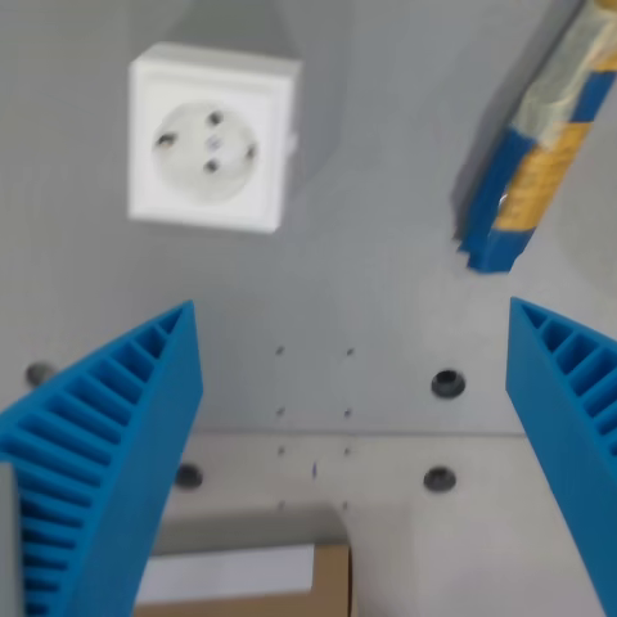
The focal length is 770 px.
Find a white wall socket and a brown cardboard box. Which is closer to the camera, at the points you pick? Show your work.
White wall socket: at (214, 138), depth ~ 32.4 cm
Brown cardboard box: at (334, 577), depth ~ 42.6 cm
Comparison: 32.4 < 42.6
Closer: white wall socket
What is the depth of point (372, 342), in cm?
40.0
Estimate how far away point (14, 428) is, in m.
0.102
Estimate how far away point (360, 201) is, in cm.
36.9
